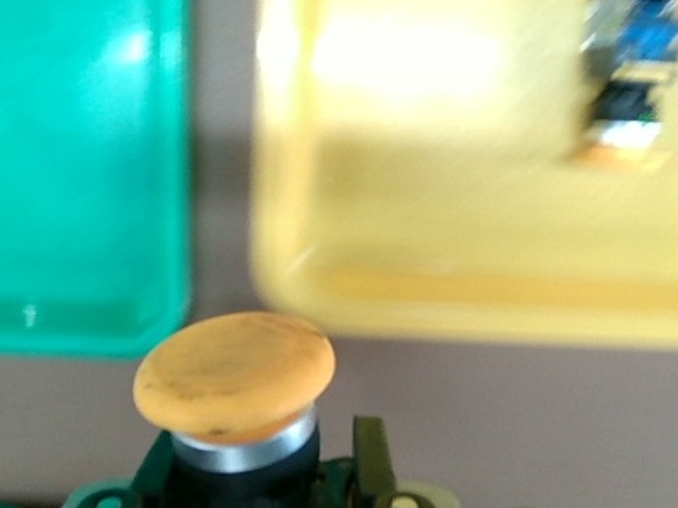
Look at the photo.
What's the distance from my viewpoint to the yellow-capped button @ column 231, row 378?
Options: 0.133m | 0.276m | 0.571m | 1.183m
0.133m
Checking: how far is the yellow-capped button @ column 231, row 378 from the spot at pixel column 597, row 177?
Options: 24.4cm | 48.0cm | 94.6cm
24.4cm
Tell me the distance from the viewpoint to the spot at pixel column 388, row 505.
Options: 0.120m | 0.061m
0.120m
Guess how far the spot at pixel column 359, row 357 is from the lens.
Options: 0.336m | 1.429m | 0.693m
0.336m
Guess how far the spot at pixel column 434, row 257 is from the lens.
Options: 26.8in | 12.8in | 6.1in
12.8in
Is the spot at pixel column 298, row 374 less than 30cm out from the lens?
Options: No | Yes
Yes
